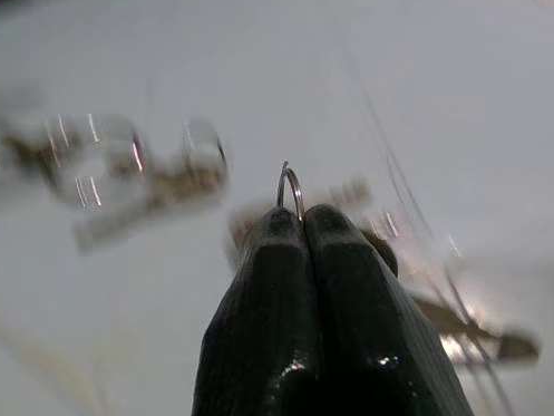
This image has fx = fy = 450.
What distance separates pixel (135, 255) from the camera? Use a full sentence.
Seen from the camera, pixel (135, 255) lies at a depth of 15.8 centimetres.
distance camera pixel (351, 63)
Use a full sentence.
In this image, the depth of pixel (351, 63) is roughly 23.5 centimetres.
Estimate depth: pixel (133, 394). Use a full sentence.
The camera sees pixel (133, 394) at a depth of 12.1 centimetres.
Depth reading at pixel (126, 208)? Use a full sentence.
Pixel (126, 208) sits 17.3 centimetres from the camera.
Which is nearer to us in this shot, pixel (512, 269) or pixel (216, 163)? Use a full sentence.
When pixel (512, 269) and pixel (216, 163) are compared by distance to the camera, the closer is pixel (512, 269).
how far apart pixel (144, 209) and pixel (351, 63)
Use a full sentence.
A string stretched from pixel (144, 209) to pixel (351, 63) would measure 13.3 centimetres.
